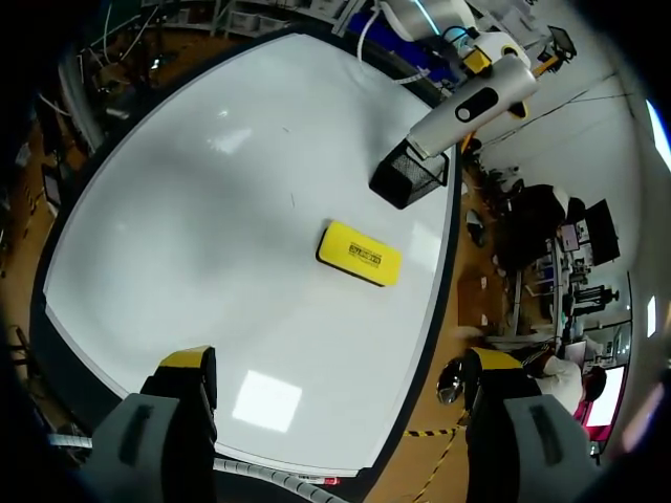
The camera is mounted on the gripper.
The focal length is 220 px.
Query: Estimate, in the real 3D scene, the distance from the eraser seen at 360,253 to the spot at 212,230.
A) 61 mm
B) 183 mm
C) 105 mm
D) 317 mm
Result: B)
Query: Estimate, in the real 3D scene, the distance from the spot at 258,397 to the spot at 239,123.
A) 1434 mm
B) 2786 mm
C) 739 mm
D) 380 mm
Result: D)
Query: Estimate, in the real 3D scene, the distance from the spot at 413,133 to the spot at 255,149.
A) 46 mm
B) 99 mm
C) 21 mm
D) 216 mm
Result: D)
